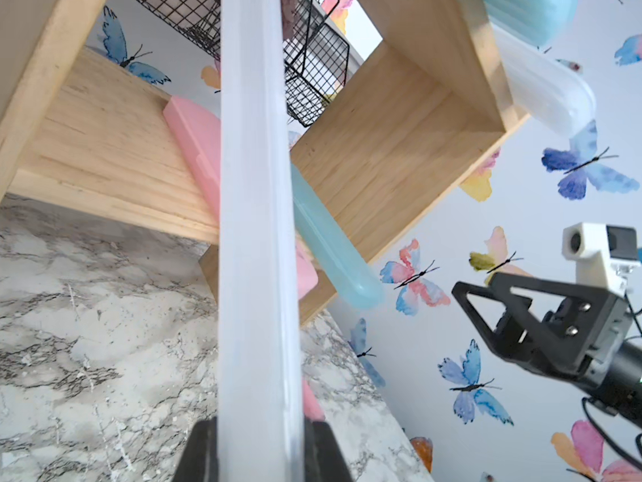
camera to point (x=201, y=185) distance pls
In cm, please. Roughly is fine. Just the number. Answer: 28
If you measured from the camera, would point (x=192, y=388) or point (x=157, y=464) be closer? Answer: point (x=157, y=464)
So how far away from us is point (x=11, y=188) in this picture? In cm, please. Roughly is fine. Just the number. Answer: 16
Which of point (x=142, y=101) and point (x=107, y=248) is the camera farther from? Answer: point (x=107, y=248)
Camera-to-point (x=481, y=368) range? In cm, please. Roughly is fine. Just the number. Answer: 80
